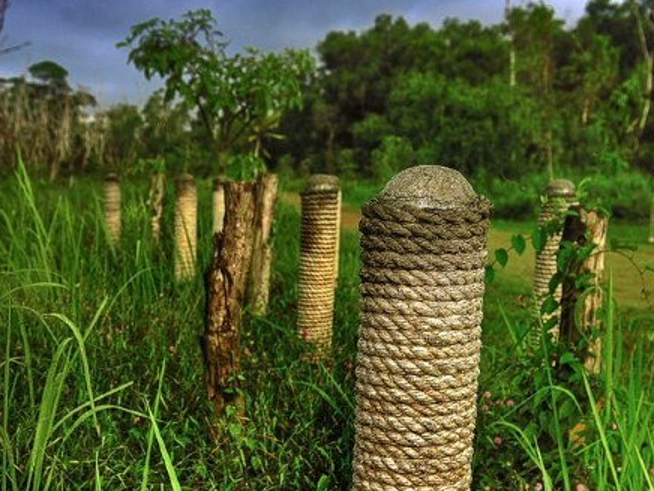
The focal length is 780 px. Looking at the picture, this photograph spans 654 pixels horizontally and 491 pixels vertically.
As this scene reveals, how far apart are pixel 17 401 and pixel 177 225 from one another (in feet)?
5.94

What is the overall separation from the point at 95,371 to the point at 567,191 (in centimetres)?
157

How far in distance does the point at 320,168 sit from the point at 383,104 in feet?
11.7

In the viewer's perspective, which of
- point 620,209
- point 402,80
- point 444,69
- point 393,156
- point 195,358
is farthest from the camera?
point 444,69

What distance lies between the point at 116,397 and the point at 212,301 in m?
0.48

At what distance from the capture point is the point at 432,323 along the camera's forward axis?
3.59ft

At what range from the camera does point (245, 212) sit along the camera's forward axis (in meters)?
2.35

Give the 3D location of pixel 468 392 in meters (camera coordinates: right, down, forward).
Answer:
(0.20, 0.21, 1.15)

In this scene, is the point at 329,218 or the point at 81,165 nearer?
the point at 329,218

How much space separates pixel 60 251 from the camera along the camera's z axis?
345 centimetres

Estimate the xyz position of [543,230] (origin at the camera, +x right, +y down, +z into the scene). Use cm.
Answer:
(51, -3, 193)

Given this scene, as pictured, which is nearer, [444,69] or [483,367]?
[483,367]

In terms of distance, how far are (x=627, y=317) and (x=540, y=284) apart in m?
2.21

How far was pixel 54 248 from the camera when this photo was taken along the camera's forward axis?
322 cm

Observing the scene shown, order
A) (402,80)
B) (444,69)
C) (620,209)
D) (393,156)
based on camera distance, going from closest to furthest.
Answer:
(620,209) < (393,156) < (402,80) < (444,69)

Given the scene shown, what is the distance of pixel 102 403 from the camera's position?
231cm

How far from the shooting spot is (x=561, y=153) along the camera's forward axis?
17.2 m

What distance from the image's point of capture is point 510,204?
40.7 ft

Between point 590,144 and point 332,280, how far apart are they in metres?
15.5

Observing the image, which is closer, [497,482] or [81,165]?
[497,482]

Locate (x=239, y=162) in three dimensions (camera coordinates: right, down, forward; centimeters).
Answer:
(-47, -44, 414)

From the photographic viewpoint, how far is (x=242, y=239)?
7.27 feet

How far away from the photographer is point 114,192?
13.6 feet
